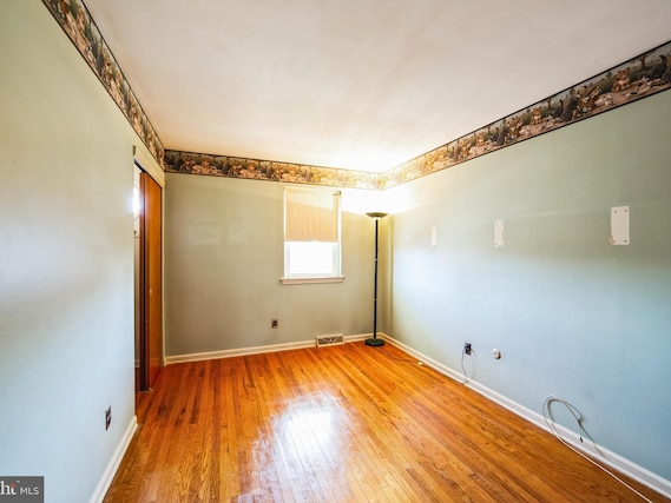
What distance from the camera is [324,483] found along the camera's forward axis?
1.74 metres

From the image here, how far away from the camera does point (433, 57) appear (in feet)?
5.85

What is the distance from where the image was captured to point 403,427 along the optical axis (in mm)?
2312

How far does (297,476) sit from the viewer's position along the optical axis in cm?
180

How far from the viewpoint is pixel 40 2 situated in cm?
114

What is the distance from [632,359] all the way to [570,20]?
2.03m

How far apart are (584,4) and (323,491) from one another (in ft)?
9.58

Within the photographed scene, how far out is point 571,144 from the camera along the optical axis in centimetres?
213

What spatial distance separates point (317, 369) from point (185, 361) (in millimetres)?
1656

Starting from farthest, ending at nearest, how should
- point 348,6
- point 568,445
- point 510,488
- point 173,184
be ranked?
point 173,184
point 568,445
point 510,488
point 348,6

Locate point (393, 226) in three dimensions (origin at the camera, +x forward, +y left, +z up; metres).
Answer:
(4.34, -0.88, 0.37)

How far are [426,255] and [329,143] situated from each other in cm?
180

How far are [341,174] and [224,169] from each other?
5.35 ft

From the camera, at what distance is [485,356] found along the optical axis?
9.20 ft

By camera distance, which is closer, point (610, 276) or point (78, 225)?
point (78, 225)

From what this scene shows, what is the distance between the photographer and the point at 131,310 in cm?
223

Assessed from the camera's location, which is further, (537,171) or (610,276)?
(537,171)

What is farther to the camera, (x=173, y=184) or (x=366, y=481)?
(x=173, y=184)

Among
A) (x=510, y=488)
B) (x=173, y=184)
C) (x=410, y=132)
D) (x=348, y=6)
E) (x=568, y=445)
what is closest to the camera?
(x=348, y=6)

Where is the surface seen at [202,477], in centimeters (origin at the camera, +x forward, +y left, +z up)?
(179, 82, -139)

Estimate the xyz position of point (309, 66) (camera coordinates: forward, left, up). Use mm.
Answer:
(1899, 169, 1217)

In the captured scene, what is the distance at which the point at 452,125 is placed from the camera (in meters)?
2.78

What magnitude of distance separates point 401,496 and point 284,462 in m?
0.76
